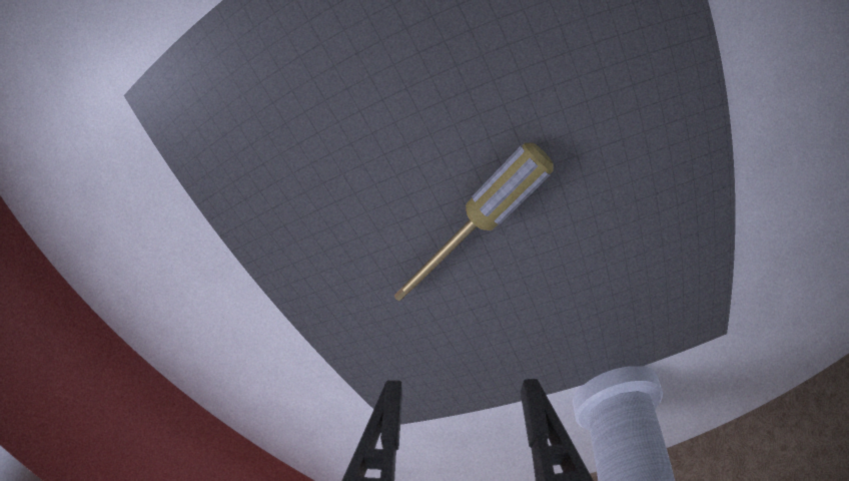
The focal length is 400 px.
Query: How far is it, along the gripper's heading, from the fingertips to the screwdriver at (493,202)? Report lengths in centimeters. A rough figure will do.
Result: About 11 cm.
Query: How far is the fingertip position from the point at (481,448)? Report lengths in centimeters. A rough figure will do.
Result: About 36 cm.
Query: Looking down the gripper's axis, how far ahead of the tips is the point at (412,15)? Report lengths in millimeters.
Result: About 138 mm.
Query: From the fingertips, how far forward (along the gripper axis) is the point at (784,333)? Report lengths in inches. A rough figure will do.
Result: About 5 in.
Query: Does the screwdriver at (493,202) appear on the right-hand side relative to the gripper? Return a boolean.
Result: True
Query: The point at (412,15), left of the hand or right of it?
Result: Left.
